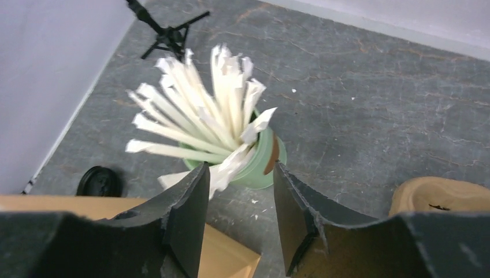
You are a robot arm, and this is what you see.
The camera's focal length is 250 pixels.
Operator question: is the white stick @ (143, 124) to the gripper's left in this view?
A: Yes
B: No
Answer: A
how far forward must the claw go to be level with the white stick @ (143, 124)
A: 4 in
B: 2 in
Answer: A
Approach-axis distance from fingertips to the mint-green cup, please.
A: 7 in
B: 3 in
Answer: B
Is the gripper pointing at the mint-green cup tightly enough, meaning within 2 in?
A: Yes
B: No
Answer: B
